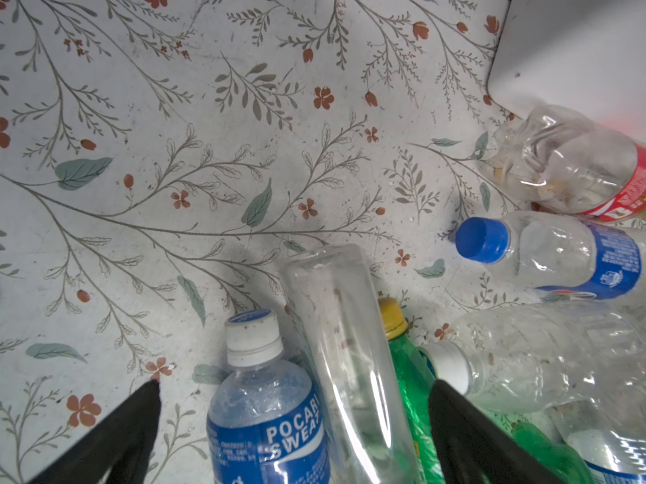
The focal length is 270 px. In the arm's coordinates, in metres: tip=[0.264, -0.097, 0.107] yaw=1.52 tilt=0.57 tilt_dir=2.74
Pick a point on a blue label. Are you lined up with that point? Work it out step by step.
Blue label: at (277, 451)
Where the gripper would land: (269, 352)
Gap right in the picture ≈ 0.002 m
Gap up in the picture ≈ -0.038 m
Picture right, in the arm's axes = (cos(yaw), sin(yaw)) = (cos(1.52), sin(1.52)) = (0.051, 0.999)
Picture up, in the arm's axes = (-sin(yaw), cos(yaw)) = (-0.999, 0.051)
Move = gap right × picture right + gap up × picture up = 0.002 × (0.051, 0.999) + (-0.038) × (-0.999, 0.051) = (0.038, 0.000) m
New position = tip + move = (0.264, -0.097) + (0.038, 0.000) = (0.302, -0.097) m
Distance to move = √(0.038² + 0.000²) = 0.038 m
Lined up (within 0.02 m)? 0.038 ≥ 0.02, so no
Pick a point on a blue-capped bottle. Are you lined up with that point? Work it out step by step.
Blue-capped bottle: at (264, 417)
Where the gripper would land: (269, 352)
Gap right in the picture ≈ -0.004 m
Gap up in the picture ≈ -0.025 m
Picture right, in the arm's axes = (cos(yaw), sin(yaw)) = (cos(1.52), sin(1.52)) = (0.051, 0.999)
Picture up, in the arm's axes = (-sin(yaw), cos(yaw)) = (-0.999, 0.051)
Move = gap right × picture right + gap up × picture up = -0.004 × (0.051, 0.999) + (-0.025) × (-0.999, 0.051) = (0.025, -0.005) m
New position = tip + move = (0.264, -0.097) + (0.025, -0.005) = (0.289, -0.102) m
Distance to move = √(0.025² + (-0.005)²) = 0.025 m
Lined up (within 0.02 m)? 0.025 ≥ 0.02, so no
